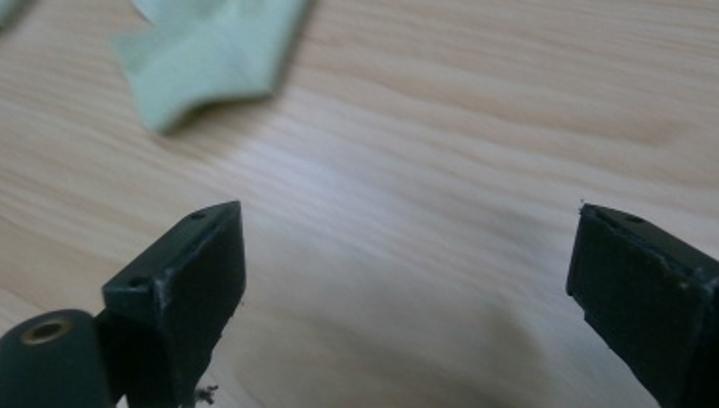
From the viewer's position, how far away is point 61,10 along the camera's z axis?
209mm

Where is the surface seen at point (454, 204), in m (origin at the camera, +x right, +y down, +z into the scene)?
(0.032, 0.000, 0.138)

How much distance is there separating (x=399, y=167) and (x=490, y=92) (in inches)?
1.95

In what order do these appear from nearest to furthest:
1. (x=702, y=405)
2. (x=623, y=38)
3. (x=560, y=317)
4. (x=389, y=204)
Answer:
1. (x=702, y=405)
2. (x=560, y=317)
3. (x=389, y=204)
4. (x=623, y=38)

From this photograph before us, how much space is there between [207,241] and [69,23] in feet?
0.638

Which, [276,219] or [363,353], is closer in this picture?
[363,353]

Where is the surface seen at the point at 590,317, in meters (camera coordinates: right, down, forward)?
(0.050, 0.024, 0.087)

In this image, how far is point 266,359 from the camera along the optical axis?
11.9 centimetres

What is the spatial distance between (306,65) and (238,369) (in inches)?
4.73

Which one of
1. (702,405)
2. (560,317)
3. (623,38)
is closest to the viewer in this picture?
(702,405)

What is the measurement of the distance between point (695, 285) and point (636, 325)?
0.016 metres

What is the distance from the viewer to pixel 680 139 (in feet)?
0.465

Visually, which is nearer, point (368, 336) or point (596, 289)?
point (596, 289)

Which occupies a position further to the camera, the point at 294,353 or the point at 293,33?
the point at 293,33

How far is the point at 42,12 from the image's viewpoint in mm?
210

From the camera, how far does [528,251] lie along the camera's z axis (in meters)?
0.128

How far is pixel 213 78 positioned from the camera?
16.4 centimetres

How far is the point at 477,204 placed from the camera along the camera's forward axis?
137 millimetres

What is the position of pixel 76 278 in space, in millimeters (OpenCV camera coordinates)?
(-95, 25, 138)

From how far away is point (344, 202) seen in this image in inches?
5.57

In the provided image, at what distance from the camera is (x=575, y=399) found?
0.108m

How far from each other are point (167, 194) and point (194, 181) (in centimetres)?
1.1

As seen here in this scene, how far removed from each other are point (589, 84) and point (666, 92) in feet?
0.090
